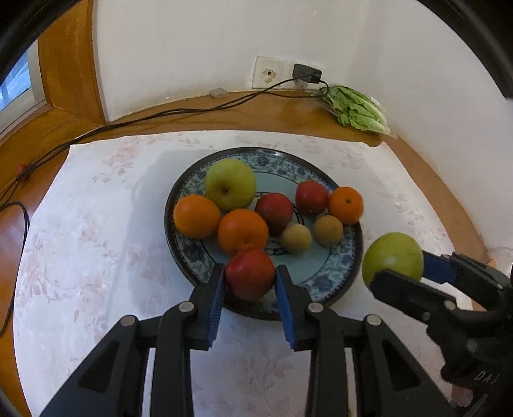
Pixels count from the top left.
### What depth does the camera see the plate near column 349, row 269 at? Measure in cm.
The depth is 14.3 cm.

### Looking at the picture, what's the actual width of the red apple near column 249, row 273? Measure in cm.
Just about 2.8 cm.

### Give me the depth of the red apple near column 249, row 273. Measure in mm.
Somewhere near 103 mm.

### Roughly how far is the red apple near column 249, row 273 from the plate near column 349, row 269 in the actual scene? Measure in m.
It's about 0.093 m.

